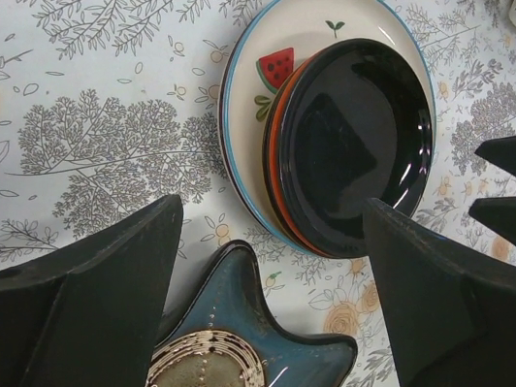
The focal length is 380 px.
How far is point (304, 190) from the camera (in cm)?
23.9
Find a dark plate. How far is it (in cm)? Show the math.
Location: (354, 138)
Endpoints: (348, 40), (360, 256)
Span in pixels = √((360 − 348)² + (256 − 40)²) = 216 px
Actual span ≈ 14.6 cm
Depth = focal length × actual span / span in pixels = 380 × 14.6 / 216 = 25.7 cm
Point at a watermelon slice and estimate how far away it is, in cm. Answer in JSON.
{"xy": [274, 67], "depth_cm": 26.2}
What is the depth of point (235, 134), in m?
0.239
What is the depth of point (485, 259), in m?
0.088
